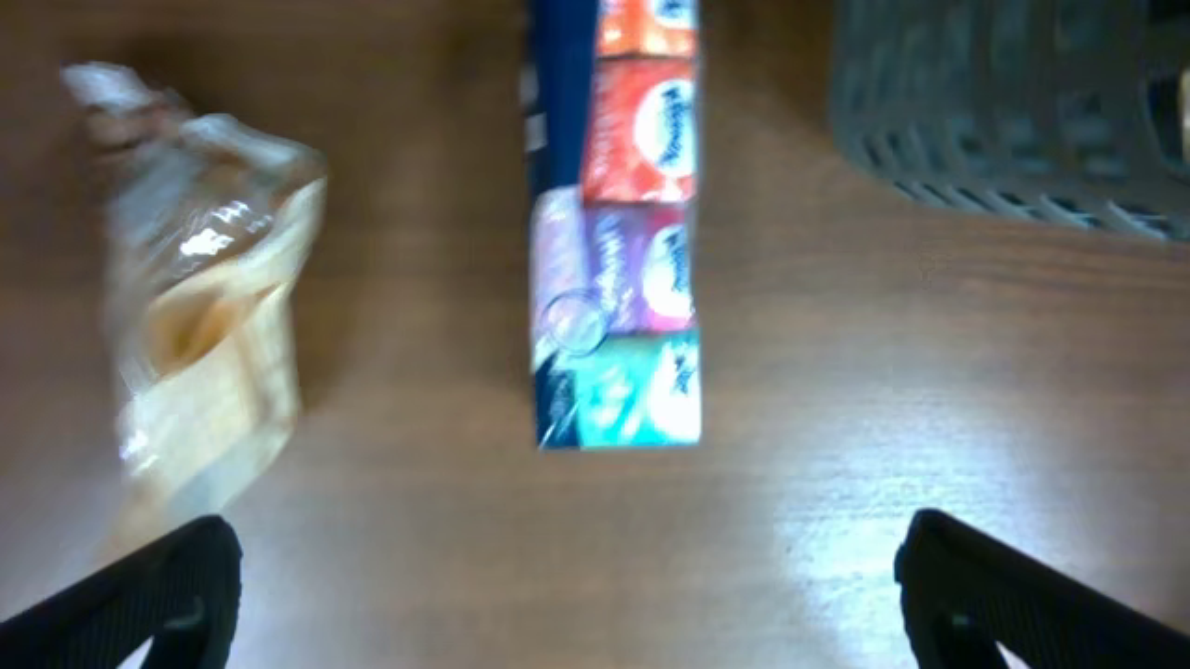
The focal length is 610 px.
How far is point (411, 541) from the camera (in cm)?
32.2
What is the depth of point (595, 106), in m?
0.233
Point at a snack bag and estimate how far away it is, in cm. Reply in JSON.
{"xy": [666, 34], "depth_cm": 23.0}
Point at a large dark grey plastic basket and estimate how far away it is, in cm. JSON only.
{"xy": [1006, 95], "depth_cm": 16.5}
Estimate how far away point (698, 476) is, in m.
0.332
